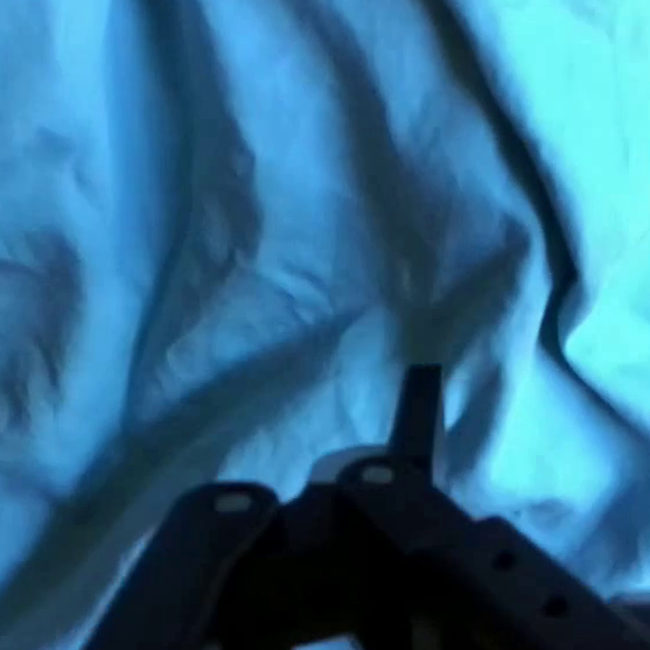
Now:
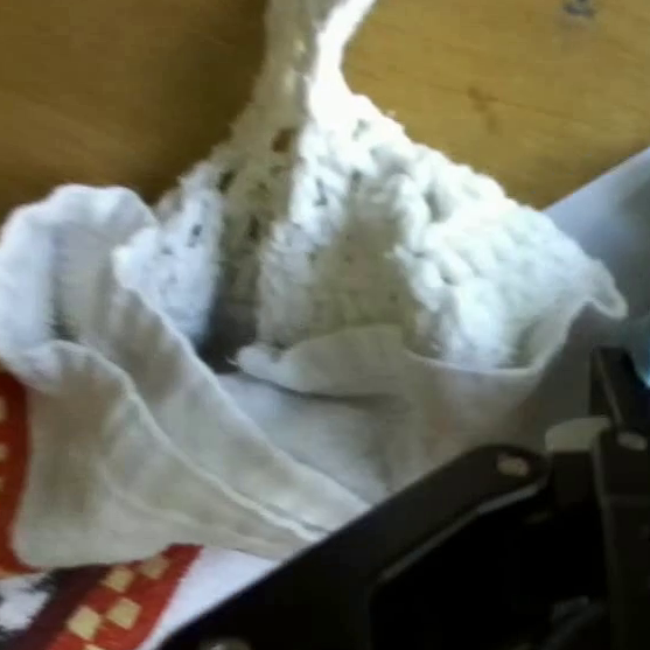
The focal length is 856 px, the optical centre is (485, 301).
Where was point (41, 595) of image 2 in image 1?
out of view
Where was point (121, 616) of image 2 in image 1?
out of view
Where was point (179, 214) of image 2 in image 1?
out of view
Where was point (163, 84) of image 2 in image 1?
out of view
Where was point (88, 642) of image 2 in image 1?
out of view
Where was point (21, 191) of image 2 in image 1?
out of view
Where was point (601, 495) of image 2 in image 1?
on the gripper
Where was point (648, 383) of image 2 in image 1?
on the gripper
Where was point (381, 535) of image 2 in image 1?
on the gripper
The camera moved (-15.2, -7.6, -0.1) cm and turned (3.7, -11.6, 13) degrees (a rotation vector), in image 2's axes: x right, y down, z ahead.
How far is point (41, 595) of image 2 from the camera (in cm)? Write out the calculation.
In image 1: out of view, so can't triangulate
Depth ≈ 22.4 cm
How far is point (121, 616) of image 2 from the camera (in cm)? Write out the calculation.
In image 1: out of view, so can't triangulate
Depth ≈ 22.7 cm
